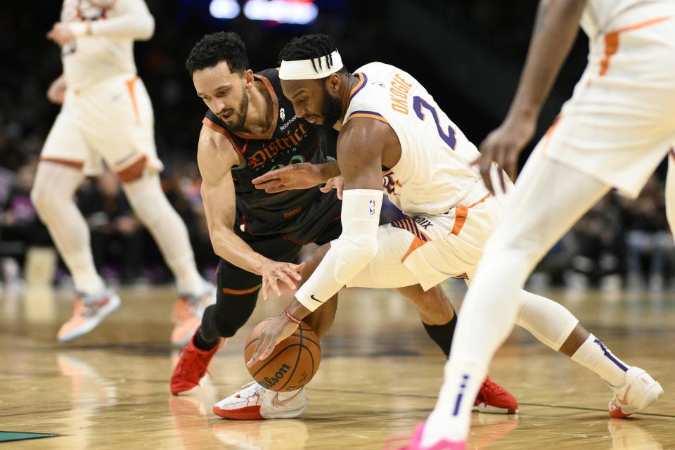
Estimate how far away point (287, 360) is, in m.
7.180
